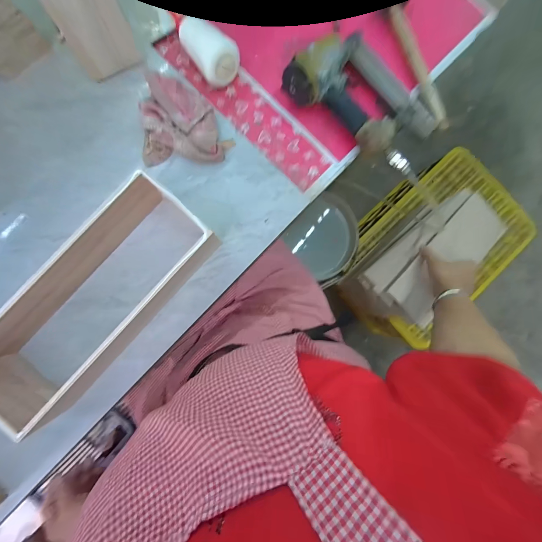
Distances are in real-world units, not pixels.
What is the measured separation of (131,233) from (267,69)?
0.363 m

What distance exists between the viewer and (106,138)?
0.422 metres

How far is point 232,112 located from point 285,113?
91 millimetres

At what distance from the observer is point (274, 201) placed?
422 millimetres

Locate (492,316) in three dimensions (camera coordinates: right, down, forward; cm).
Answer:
(101.7, 20.7, 116.6)

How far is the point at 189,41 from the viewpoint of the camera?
40.2cm

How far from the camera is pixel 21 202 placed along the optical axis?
39.4cm

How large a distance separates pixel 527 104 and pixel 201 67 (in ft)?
5.220

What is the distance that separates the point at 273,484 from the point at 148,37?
63.6 cm

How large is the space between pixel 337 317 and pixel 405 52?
929mm

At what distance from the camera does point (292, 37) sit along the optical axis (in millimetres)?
448

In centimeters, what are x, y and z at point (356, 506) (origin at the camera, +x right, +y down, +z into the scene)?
(4.2, 11.5, 12.4)

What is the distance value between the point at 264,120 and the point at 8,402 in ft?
1.778

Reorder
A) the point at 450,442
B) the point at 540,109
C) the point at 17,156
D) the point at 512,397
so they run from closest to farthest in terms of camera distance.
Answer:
the point at 450,442 < the point at 512,397 < the point at 17,156 < the point at 540,109

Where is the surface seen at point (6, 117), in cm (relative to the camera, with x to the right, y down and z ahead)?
(-39.6, -23.1, 38.1)

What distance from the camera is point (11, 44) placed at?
14.81 inches

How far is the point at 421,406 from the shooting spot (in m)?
0.188

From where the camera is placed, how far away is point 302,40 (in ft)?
1.473

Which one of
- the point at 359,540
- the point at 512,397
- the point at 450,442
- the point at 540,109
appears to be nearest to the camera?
the point at 359,540

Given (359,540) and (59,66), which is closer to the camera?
(359,540)

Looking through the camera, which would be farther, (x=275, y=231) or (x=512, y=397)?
(x=275, y=231)

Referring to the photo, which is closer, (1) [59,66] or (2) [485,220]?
(1) [59,66]

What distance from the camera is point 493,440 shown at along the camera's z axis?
0.147 m
